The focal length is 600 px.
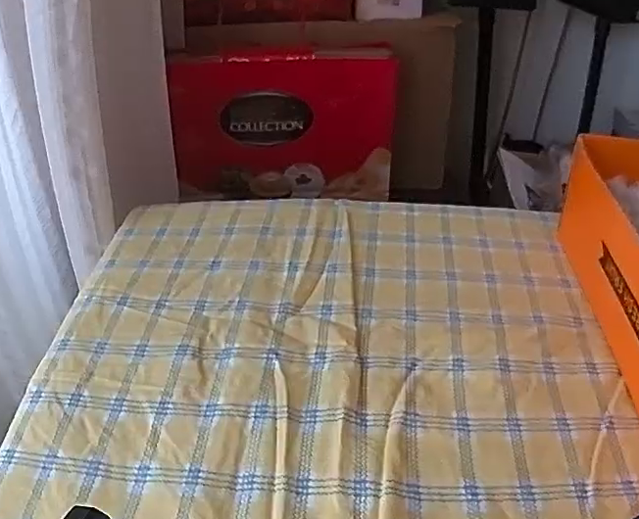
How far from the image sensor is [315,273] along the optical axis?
44.2 cm

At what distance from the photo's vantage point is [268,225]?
1.631ft

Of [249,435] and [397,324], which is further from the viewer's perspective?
[397,324]

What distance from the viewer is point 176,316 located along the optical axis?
405 mm

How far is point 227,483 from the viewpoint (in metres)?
0.291

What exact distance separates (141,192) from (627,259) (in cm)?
51.6

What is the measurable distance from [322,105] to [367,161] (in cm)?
9.9

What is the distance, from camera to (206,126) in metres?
0.766

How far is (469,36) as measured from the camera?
105.0 centimetres

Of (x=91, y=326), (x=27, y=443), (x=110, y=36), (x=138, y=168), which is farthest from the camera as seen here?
(x=138, y=168)

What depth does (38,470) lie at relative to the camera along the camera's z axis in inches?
11.77

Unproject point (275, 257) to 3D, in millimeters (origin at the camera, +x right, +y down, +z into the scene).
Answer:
(-33, -2, 460)

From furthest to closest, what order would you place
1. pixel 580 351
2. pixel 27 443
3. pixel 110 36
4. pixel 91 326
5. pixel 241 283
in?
pixel 110 36 → pixel 241 283 → pixel 91 326 → pixel 580 351 → pixel 27 443

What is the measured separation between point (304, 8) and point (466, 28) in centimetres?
41.7

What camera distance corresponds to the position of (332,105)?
0.754m

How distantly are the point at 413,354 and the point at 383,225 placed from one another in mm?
155

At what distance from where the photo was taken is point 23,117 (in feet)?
1.434

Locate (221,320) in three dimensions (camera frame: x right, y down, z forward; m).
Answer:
(-0.066, 0.040, 0.400)

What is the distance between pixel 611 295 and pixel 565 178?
1.676ft

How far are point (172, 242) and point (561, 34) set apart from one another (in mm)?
947

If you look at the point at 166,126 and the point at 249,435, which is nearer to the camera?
the point at 249,435

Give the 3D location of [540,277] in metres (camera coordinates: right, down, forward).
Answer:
(0.167, 0.011, 0.439)

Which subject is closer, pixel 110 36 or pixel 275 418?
pixel 275 418
